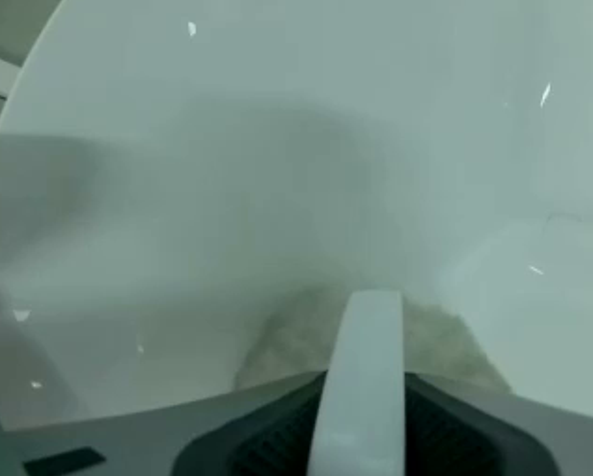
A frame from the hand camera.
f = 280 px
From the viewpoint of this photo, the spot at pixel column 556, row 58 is 0.266m away.
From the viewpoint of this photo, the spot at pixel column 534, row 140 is 0.280m away.
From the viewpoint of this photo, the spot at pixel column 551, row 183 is 0.259m away.
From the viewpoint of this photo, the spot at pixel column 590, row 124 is 0.226m away.
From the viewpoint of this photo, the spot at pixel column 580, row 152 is 0.234m away.
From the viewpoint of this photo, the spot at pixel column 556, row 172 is 0.256m away.
